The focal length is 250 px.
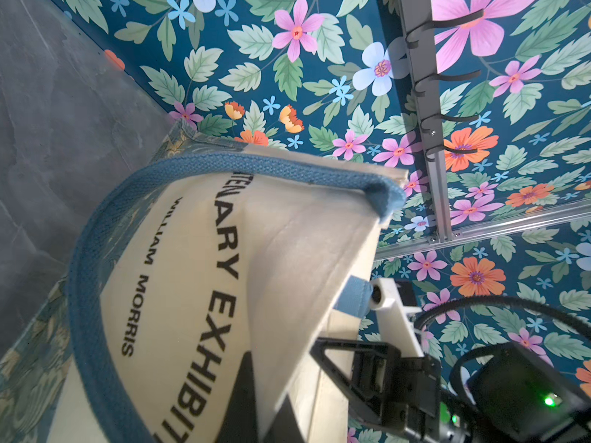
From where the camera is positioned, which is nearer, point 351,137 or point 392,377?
point 392,377

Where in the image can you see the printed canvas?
(170, 288)

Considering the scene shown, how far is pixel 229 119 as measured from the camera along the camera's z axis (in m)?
0.470

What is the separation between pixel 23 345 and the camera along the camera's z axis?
7.59 inches

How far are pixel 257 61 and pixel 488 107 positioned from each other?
0.430 m

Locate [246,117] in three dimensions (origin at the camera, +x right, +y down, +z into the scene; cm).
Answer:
(-9.8, -18.9, 47.3)

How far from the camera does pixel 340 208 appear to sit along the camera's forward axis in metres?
0.115

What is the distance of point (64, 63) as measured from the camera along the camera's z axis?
0.287 meters

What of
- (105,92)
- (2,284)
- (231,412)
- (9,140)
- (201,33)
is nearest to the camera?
(231,412)

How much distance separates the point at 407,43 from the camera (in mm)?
372

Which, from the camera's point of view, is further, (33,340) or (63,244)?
(63,244)

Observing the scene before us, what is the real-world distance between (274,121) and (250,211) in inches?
15.97

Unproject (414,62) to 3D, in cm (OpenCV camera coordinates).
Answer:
(17.2, -22.0, 39.2)

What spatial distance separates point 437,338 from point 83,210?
0.927 m

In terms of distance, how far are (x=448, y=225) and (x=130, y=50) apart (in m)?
0.862

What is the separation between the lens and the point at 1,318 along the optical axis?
0.607ft

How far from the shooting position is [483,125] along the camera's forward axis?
544mm

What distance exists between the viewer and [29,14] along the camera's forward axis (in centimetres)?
26.5
